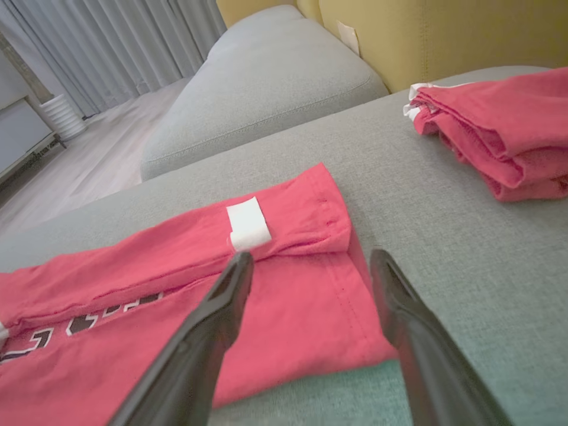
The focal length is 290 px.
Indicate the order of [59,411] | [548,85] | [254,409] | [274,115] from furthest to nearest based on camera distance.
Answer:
[274,115], [548,85], [59,411], [254,409]

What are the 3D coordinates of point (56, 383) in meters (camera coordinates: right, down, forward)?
(-0.140, 0.105, 0.177)

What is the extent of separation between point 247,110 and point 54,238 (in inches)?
15.48

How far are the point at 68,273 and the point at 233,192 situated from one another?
0.15 metres

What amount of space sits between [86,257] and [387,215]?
0.819 feet

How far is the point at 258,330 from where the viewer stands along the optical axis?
0.16 metres

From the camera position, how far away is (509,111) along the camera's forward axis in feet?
0.55

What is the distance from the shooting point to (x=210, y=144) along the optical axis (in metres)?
0.60

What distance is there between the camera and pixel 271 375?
13.8cm

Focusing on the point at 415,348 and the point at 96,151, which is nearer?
the point at 415,348

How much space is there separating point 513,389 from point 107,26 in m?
4.16

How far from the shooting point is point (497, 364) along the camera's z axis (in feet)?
0.39

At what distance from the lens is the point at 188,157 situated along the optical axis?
612mm

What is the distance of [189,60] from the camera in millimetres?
3432

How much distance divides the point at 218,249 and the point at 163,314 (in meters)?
0.05

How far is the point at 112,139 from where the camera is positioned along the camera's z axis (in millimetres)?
2422

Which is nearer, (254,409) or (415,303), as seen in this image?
(415,303)

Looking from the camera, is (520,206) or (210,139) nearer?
(520,206)

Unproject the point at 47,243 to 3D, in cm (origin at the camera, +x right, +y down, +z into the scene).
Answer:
(-28.9, 3.8, 36.9)

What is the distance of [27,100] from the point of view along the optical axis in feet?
8.44

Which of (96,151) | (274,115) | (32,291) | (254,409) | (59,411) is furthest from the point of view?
(96,151)

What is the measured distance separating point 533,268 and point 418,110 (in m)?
0.15

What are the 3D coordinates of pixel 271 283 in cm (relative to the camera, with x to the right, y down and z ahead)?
(-0.8, 4.5, 18.3)
